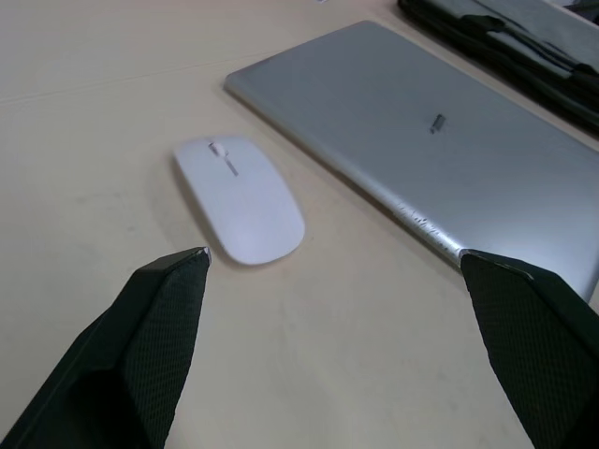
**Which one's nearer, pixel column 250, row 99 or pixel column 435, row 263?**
pixel column 435, row 263

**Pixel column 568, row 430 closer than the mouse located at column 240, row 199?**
Yes.

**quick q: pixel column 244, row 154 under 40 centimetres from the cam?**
Yes.

